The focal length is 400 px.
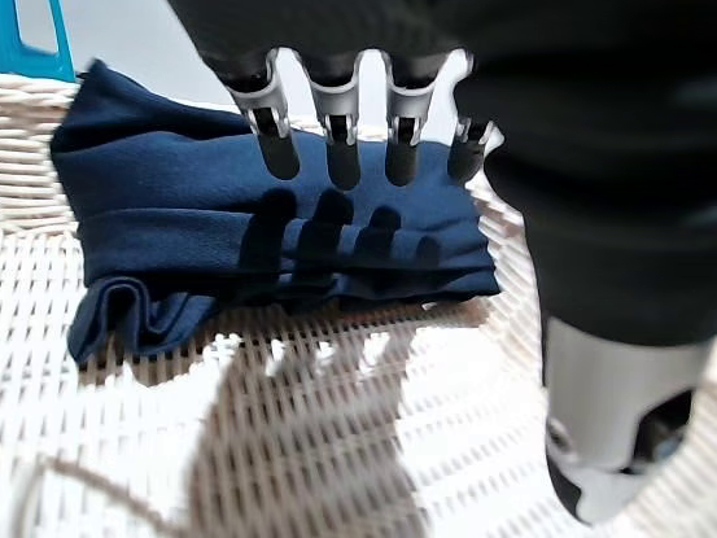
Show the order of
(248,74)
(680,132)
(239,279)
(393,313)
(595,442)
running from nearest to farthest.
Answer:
1. (680,132)
2. (595,442)
3. (248,74)
4. (239,279)
5. (393,313)

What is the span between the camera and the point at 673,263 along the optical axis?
2.03 inches

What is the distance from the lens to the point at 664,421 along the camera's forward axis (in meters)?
0.065

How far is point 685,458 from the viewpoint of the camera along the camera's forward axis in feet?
0.481

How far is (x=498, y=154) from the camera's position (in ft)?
0.213

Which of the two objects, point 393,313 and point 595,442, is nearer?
point 595,442

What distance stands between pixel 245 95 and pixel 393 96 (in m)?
0.050

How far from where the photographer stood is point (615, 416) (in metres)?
0.067

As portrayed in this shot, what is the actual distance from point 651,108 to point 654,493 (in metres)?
0.175

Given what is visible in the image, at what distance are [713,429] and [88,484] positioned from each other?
20.4cm

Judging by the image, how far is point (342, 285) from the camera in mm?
198

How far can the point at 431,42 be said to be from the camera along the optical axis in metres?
0.070

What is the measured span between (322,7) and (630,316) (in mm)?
66

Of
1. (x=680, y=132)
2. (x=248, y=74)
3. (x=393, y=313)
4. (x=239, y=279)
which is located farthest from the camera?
(x=393, y=313)

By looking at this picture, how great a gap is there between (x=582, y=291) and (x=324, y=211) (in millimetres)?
136

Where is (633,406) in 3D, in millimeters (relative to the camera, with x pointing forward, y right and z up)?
(65, 44, -22)

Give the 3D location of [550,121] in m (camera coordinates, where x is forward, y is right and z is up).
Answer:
(0.053, 0.024, 0.018)

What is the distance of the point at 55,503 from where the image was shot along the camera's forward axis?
4.25 inches

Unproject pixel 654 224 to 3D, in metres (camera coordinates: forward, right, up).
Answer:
(0.049, 0.035, 0.005)

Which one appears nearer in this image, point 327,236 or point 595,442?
point 595,442

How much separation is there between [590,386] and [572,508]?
0.031 meters

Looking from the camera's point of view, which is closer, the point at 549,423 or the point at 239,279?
the point at 549,423

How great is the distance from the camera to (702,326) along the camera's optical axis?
57 millimetres
